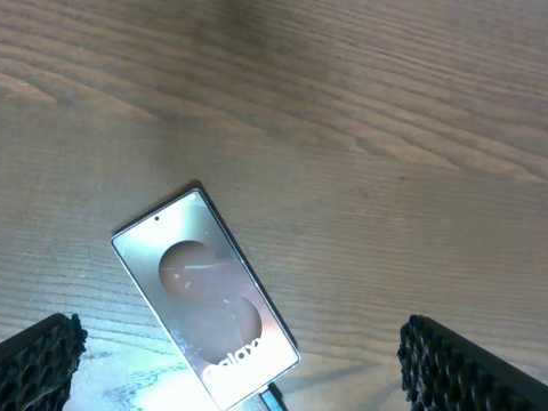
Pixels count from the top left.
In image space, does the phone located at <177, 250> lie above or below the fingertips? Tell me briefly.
In the picture, the phone located at <177, 250> is above the fingertips.
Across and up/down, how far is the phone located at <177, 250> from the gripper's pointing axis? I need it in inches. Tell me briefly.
You'd move 1.9 in to the left and 3.2 in down.
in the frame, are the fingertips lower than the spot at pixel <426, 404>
No.
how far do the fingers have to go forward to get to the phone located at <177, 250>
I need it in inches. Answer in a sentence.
The remaining forward travel before the fingers are even with the phone located at <177, 250> is 6.5 in.
